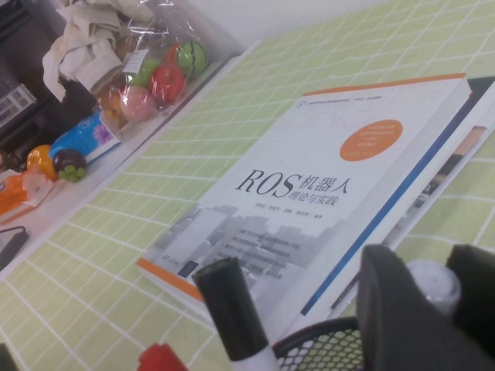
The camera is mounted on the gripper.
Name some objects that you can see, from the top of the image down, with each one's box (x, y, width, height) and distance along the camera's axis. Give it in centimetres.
- clear plastic fruit bag: [97, 0, 111, 129]; 114.8 cm
- white book: [137, 74, 335, 268]; 35.4 cm
- orange fruit: [27, 145, 30, 36]; 101.8 cm
- orange plastic package: [0, 167, 54, 57]; 96.9 cm

